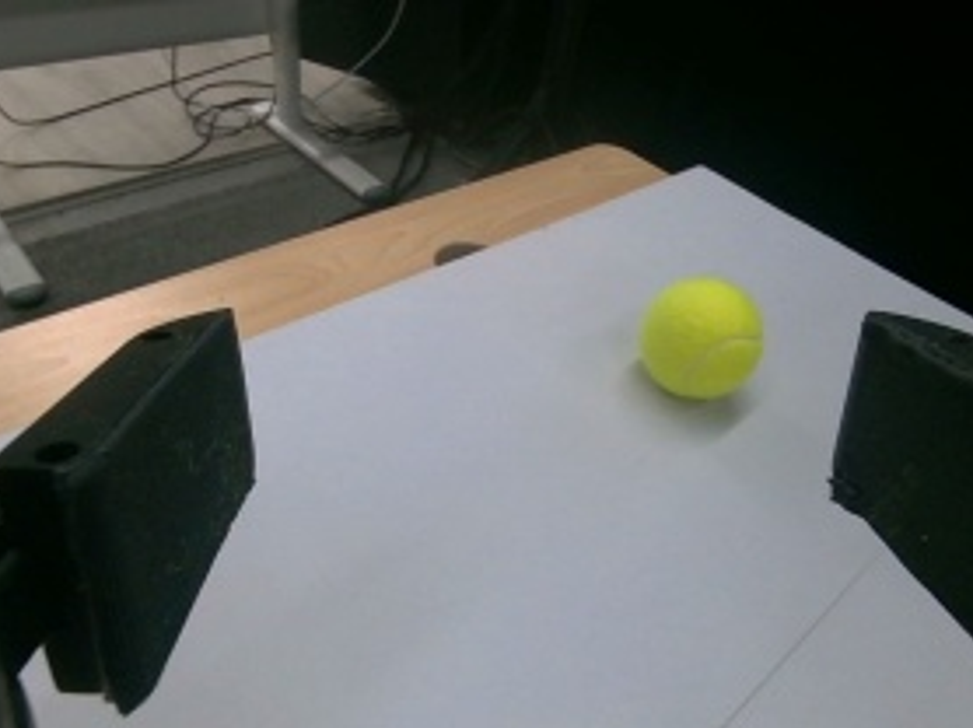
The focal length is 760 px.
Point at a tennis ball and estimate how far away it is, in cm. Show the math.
Location: (701, 323)
Opposite edges: (642, 337), (761, 337)
Apparent size = 761 − 642 = 119 px
Actual size ≈ 6.1 cm
Depth = focal length × actual size ÷ apparent size = 760 × 6.1 ÷ 119 = 39.0 cm
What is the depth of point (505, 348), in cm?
43.6
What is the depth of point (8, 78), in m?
2.032
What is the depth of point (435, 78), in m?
1.881
